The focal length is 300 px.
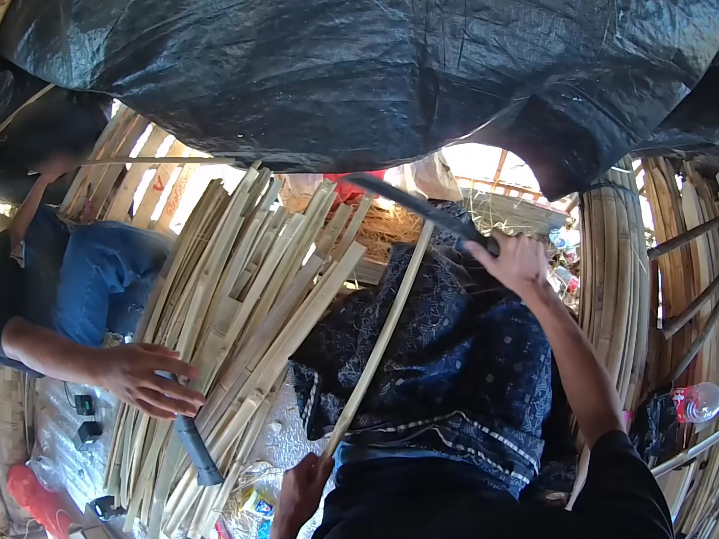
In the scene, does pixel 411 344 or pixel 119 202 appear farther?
pixel 119 202

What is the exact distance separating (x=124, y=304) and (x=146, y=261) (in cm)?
16.8

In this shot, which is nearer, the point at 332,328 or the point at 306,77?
the point at 306,77

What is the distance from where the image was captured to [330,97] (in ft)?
1.70

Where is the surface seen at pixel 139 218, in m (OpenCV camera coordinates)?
(-0.740, -0.176, 0.807)

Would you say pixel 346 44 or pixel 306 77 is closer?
pixel 346 44

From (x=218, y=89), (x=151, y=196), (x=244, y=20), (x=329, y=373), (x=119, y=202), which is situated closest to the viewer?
(x=244, y=20)

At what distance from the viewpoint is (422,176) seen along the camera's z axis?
98.8cm

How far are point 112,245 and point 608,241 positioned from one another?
110.5 cm

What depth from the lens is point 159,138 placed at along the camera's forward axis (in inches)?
29.96

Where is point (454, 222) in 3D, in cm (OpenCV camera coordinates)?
(15.8, -7.8, 48.4)

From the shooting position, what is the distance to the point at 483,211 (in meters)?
1.13

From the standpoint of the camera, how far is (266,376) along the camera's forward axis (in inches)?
22.73

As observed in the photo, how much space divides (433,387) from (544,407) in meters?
0.23

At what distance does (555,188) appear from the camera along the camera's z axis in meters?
0.67

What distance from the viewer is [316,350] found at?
611mm

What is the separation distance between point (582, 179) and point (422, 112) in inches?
16.66

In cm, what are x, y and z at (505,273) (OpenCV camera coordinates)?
(23.7, 0.5, 44.7)

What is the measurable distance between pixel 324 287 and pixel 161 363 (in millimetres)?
374

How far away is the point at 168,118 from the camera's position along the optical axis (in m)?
0.53

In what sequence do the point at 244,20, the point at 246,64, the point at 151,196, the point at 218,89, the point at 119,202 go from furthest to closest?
the point at 151,196 → the point at 119,202 → the point at 218,89 → the point at 246,64 → the point at 244,20

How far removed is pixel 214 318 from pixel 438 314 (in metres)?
0.46

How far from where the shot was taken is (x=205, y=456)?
0.51 metres
